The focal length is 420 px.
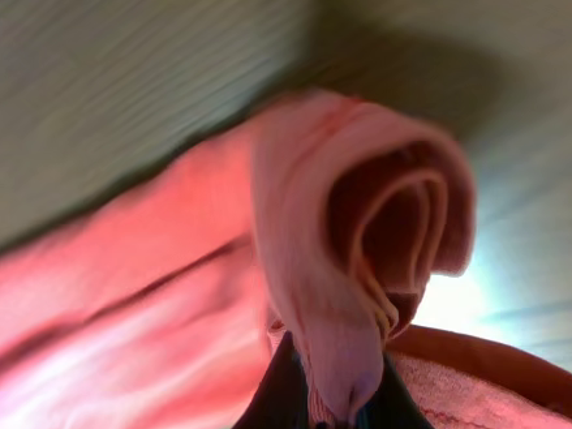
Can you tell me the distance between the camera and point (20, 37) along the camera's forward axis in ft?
0.549

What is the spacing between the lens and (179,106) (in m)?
0.169

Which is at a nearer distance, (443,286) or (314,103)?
(314,103)

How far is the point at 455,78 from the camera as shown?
0.142 meters

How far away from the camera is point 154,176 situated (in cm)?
18.7

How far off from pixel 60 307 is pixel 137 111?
113 millimetres

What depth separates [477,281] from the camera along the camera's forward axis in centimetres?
18.4

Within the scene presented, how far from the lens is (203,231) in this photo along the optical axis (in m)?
0.188

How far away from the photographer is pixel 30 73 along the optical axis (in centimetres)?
17.4

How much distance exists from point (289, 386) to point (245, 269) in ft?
0.396

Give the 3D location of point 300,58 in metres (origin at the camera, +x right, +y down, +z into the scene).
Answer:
(0.005, -0.056, 0.150)

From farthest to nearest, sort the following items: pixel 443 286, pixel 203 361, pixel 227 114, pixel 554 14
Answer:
1. pixel 203 361
2. pixel 443 286
3. pixel 227 114
4. pixel 554 14

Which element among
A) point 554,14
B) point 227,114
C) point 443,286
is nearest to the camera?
point 554,14

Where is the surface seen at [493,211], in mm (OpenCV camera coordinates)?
(85, -1, 165)

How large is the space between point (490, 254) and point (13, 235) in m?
0.226

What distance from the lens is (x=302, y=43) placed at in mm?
147

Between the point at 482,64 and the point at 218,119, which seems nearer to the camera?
the point at 482,64

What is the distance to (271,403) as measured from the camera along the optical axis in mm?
66

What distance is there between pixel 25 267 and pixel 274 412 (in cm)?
20.4

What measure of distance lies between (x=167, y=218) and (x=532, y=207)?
0.502 feet

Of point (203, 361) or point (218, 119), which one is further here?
point (203, 361)

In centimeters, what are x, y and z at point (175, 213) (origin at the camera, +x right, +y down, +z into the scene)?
(-4.7, -0.1, 18.8)

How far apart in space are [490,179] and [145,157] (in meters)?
0.141
